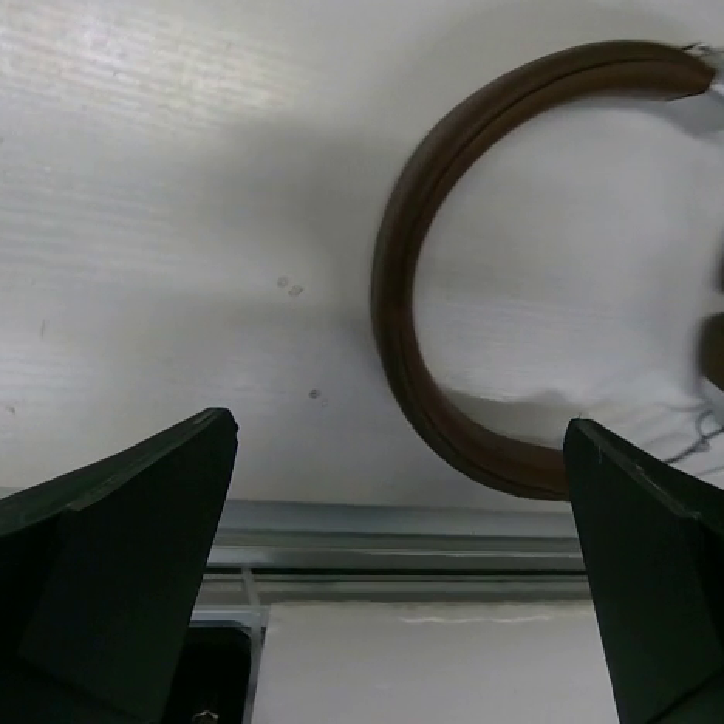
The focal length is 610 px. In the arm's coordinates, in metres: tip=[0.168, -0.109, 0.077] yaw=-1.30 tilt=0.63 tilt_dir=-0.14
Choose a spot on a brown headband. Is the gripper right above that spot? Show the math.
Brown headband: pixel (618, 67)
Where the gripper would land: (347, 342)
Error right in the image ≈ 0.077 m
Error up in the image ≈ 0.089 m
Image right, in the arm's axes = (cos(yaw), sin(yaw)) = (cos(-1.30), sin(-1.30)) = (0.267, -0.964)
Image up, in the arm's axes = (-sin(yaw), cos(yaw)) = (0.964, 0.267)
Move = error right × image right + error up × image up = 0.077 × (0.267, -0.964) + 0.089 × (0.964, 0.267) = (0.106, -0.050) m
Goal = tip + move = (0.168, -0.109) + (0.106, -0.050) = (0.274, -0.159) m
Length of the move = √(0.106² + (-0.050)²) = 0.117 m
Lined up (within 0.02 m)? 0.117 ≥ 0.02, so no
